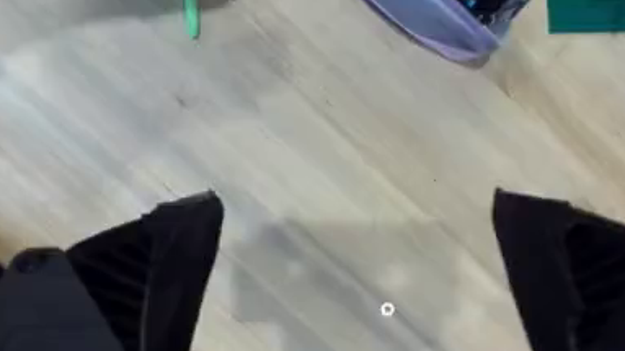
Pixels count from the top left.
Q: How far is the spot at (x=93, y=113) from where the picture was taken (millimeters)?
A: 521 millimeters
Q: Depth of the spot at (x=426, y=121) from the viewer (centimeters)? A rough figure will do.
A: 55 centimeters
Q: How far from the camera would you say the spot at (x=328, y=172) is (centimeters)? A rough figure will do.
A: 54 centimeters
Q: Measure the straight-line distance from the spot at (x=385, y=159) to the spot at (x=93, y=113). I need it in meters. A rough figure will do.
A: 0.26 meters
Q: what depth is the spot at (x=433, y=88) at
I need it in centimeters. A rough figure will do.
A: 55 centimeters
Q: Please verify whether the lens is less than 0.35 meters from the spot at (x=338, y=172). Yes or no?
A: No
